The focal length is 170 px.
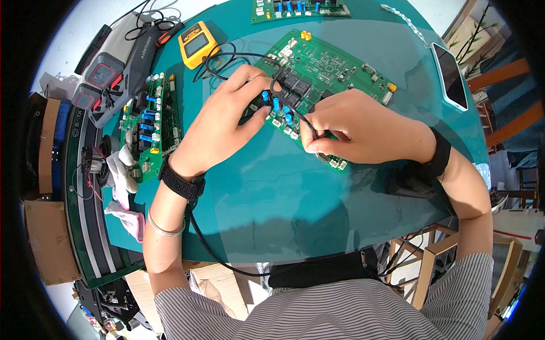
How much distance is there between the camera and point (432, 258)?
389mm

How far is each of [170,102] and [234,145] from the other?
0.201 metres

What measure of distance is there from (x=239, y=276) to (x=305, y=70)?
1.164 m

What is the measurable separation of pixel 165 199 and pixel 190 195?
39 millimetres

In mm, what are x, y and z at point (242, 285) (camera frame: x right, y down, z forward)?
(-288, 773, 986)

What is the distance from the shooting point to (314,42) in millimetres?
228

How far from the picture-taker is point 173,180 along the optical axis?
0.532ft

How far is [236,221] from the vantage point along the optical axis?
0.234 metres

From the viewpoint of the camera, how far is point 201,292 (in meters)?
0.605

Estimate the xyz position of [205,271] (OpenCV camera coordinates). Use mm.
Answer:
(-366, 456, 643)

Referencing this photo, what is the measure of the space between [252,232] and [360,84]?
0.870 feet

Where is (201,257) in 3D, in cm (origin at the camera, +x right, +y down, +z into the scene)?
(-15.0, 15.3, 25.9)

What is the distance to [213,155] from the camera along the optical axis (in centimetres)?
17.4

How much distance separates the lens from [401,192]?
0.180 meters

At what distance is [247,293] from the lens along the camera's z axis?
1.006 metres

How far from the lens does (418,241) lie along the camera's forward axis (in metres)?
0.801

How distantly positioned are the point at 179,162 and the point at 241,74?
0.395 feet

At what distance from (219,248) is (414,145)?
0.933 ft
